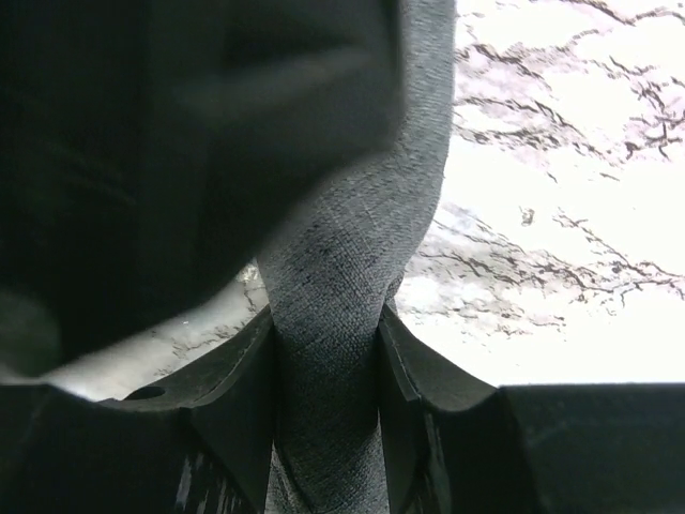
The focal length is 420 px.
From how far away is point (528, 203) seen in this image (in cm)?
15.1

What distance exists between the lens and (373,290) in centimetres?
12.4

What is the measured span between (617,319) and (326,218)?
4.95 inches

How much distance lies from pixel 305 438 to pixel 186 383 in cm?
6.0

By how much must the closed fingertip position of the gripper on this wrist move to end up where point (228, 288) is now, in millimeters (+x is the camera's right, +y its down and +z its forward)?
(-37, -9, 4)

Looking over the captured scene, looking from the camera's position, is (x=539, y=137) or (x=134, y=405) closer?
(x=134, y=405)

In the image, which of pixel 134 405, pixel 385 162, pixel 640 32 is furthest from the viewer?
pixel 640 32

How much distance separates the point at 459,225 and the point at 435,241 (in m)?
0.010

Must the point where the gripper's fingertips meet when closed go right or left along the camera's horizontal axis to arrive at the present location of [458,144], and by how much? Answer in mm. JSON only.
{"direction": "right", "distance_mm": 45}

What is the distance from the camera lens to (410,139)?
11.3cm

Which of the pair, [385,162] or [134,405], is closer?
[134,405]

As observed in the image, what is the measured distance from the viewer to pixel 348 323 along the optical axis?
12.3 centimetres

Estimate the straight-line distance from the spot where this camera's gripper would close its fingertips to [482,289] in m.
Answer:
0.059

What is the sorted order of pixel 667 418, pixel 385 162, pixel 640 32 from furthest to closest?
pixel 640 32 → pixel 385 162 → pixel 667 418

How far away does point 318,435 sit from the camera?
12.8 centimetres

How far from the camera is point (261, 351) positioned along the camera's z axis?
4.15 inches

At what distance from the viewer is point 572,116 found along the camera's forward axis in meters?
0.144

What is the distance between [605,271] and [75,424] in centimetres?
17.2

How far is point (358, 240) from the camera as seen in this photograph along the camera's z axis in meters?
0.118

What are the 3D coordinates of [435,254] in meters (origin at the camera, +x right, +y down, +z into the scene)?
(0.033, -0.002, 0.154)

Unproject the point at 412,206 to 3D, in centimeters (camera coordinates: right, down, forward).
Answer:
(1.9, -1.5, 12.0)

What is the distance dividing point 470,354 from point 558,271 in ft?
0.150

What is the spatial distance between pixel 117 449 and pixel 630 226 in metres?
0.173

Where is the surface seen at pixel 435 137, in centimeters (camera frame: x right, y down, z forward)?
(2.5, -3.4, 11.6)

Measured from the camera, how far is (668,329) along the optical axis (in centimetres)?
16.4

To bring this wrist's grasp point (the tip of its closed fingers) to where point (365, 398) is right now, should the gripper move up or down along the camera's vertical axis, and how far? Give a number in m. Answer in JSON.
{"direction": "down", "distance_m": 0.023}
